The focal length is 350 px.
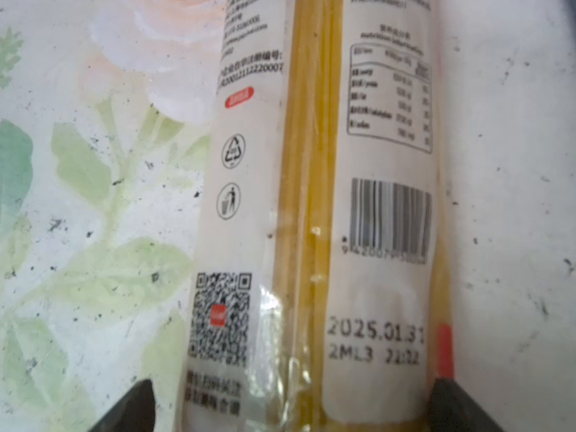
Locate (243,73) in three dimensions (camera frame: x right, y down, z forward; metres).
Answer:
(-0.015, -0.045, 0.118)

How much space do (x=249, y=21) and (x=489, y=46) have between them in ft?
0.310

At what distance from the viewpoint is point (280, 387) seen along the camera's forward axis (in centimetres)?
8.9

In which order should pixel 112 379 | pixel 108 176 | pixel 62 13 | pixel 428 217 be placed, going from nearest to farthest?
1. pixel 428 217
2. pixel 112 379
3. pixel 108 176
4. pixel 62 13

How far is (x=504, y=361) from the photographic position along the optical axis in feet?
0.360

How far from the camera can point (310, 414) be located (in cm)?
8.7

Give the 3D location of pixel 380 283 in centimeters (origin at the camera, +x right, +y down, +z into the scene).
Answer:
(2.4, 1.7, 9.2)

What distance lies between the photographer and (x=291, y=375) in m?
0.089

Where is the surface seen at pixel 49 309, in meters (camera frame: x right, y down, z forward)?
(-0.094, 0.034, 0.141)

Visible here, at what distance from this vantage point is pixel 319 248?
9.6 centimetres

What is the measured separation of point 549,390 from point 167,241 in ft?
0.447

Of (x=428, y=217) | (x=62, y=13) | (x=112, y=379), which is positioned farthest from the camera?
(x=62, y=13)

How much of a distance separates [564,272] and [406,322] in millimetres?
64

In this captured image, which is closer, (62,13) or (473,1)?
(473,1)

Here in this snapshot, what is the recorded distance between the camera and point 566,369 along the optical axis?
0.106 m

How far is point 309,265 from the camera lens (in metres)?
0.095

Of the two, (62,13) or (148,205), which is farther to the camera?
(62,13)

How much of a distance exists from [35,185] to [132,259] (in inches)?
2.36

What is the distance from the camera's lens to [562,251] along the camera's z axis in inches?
4.48

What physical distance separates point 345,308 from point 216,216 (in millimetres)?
49

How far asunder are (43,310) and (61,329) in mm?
11

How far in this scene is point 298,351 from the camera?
9.1 centimetres

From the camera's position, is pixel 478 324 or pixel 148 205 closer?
pixel 478 324
